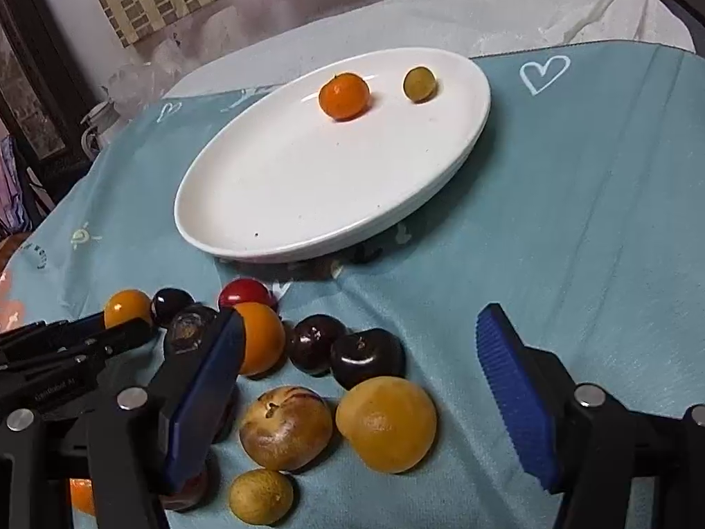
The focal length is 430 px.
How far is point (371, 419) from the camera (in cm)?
14.1
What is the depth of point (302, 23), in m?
1.170
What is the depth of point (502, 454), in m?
0.130
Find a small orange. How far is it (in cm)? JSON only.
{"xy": [343, 96], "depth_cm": 36.0}
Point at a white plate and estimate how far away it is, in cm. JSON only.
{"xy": [290, 184], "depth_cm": 33.1}
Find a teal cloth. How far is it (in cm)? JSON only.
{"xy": [671, 221], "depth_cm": 15.6}
